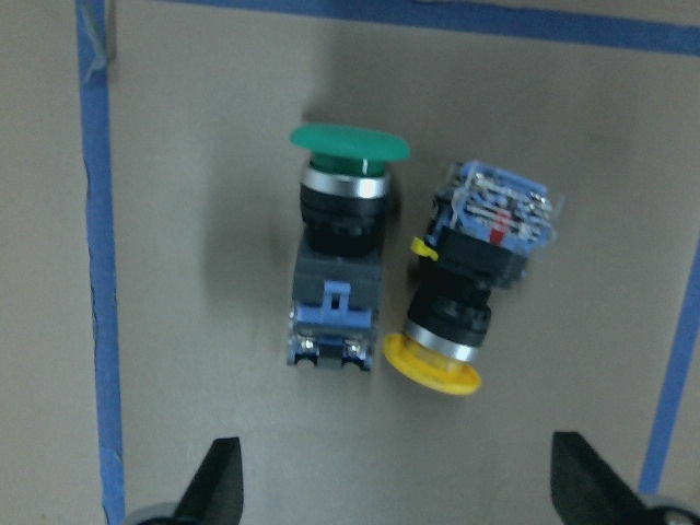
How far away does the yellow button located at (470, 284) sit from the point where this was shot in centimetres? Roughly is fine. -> 19
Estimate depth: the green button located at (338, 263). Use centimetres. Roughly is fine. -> 18
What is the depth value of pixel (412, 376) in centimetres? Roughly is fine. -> 20
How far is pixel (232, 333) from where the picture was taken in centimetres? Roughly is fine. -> 21
